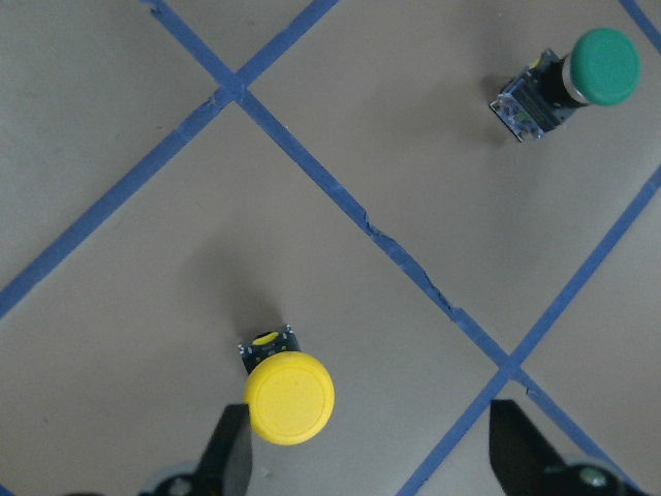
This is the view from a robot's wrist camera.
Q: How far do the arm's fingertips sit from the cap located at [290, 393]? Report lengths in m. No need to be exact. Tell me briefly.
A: 0.05 m, roughly.
